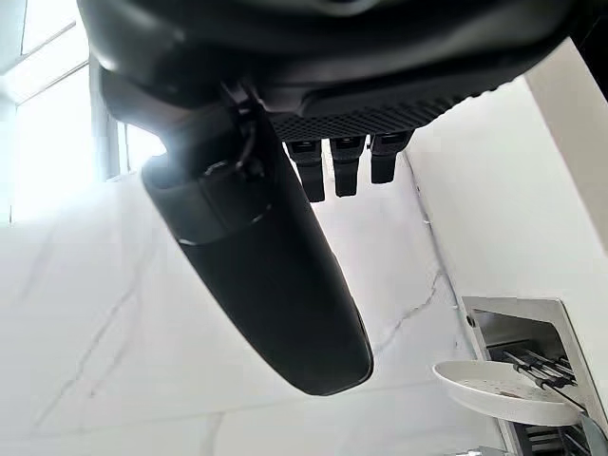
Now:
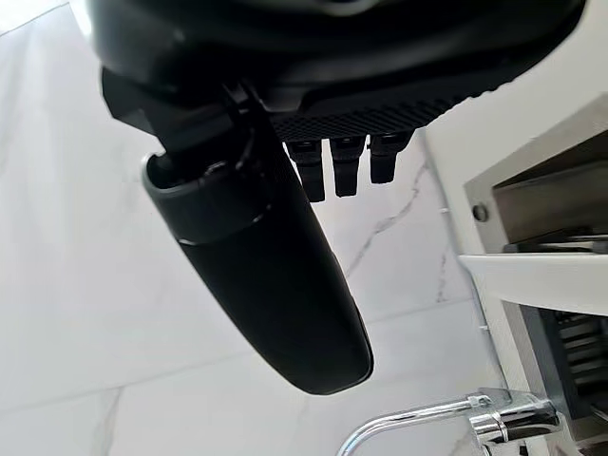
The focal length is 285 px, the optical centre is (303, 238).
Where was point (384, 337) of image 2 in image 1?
[410, 399]
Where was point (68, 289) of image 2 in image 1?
[190, 339]
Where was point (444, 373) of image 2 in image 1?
[457, 434]
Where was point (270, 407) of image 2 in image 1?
[323, 443]
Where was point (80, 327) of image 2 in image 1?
[195, 367]
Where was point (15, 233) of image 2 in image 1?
[158, 297]
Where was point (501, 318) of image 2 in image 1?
hidden
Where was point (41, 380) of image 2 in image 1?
[166, 402]
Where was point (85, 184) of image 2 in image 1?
hidden
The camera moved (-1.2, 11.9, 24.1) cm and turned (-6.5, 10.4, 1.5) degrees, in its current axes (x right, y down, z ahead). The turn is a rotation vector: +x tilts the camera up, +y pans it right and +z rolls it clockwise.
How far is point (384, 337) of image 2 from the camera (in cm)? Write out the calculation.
Same point in image 1: (410, 399)
Lens distortion: small
Corrected for the turn = (410, 399) rotated by (6.5, -10.4, -1.5) degrees = (353, 350)
Shift in x = 353 - 384 = -31 px
Pixels from centre = 353 - 303 = 50 px
Depth = (focal length * move right - pixels from centre * move ahead) / shift = (285 * (-1.2) - 50 * 24.1) / (-31) = (-342 - 1205) / (-31) = -1547 / (-31) = 49.9 cm
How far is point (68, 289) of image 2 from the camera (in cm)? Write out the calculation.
Same point in image 1: (190, 339)
Lens distortion: small
Corrected for the turn = (190, 339) rotated by (6.5, -10.4, -1.5) degrees = (133, 315)
Shift in x = 133 - 68 = 65 px
Pixels from centre = 133 - 303 = -170 px
Depth = (focal length * move right - pixels from centre * move ahead) / shift = (285 * (-1.2) - (-170) * 24.1) / 65 = (-342 - (-4097)) / 65 = 3755 / 65 = 57.8 cm
